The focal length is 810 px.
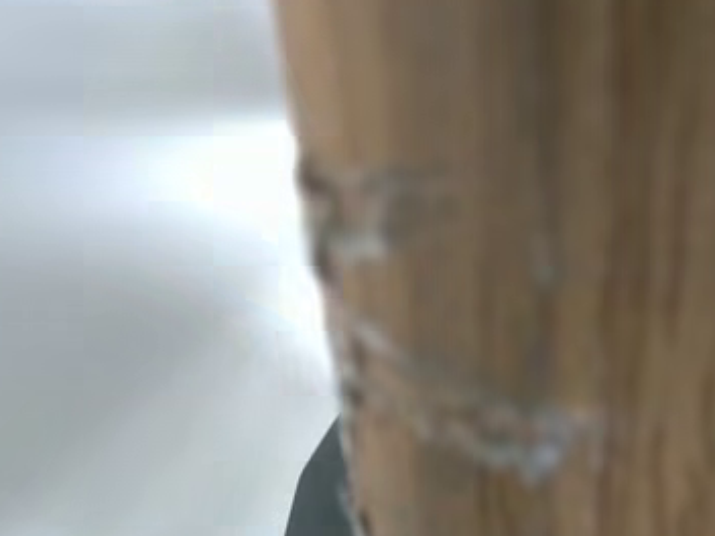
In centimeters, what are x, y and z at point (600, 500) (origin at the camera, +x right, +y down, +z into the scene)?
(1.6, 1.6, 5.3)

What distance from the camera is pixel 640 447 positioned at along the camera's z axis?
5.1 cm

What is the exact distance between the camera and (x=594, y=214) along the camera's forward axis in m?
0.048

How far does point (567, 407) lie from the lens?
0.171 feet

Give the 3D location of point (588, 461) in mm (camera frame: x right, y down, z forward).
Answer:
(15, 13, 53)

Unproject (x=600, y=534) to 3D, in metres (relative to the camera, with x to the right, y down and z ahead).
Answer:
(0.017, 0.019, 0.054)

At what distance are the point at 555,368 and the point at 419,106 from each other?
0.75 inches

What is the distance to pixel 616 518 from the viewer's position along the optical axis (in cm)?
5.3

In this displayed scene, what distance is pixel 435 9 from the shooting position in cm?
4.6

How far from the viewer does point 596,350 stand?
0.050 meters

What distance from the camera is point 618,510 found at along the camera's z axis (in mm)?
53

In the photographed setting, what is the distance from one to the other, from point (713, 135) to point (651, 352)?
1.4cm

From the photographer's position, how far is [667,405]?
0.050m

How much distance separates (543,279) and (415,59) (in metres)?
0.016

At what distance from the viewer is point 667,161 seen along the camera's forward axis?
4.6cm
